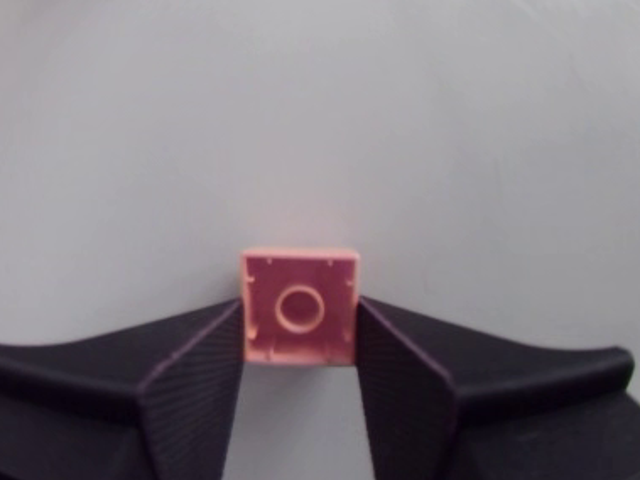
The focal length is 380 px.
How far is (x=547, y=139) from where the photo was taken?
0.12 metres

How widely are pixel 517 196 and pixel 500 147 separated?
0.02m

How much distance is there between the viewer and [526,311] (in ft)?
0.41

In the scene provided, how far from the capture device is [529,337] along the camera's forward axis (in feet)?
0.41

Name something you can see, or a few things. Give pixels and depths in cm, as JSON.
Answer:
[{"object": "orange brick", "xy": [301, 308], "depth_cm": 10.5}]

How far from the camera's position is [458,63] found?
4.74 inches

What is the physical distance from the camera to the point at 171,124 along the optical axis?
12.0 centimetres

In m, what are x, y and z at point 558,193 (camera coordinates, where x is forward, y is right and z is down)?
(0.123, 0.090, -0.015)

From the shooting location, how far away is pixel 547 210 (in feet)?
0.41

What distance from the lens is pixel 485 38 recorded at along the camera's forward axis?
12.0 cm

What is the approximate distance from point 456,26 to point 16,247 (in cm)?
19.6

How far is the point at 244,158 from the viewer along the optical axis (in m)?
0.12

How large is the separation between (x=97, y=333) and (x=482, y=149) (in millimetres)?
155

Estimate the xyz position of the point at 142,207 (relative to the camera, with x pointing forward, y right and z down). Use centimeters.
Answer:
(12.1, -6.1, -1.1)

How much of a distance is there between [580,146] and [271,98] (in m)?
0.12
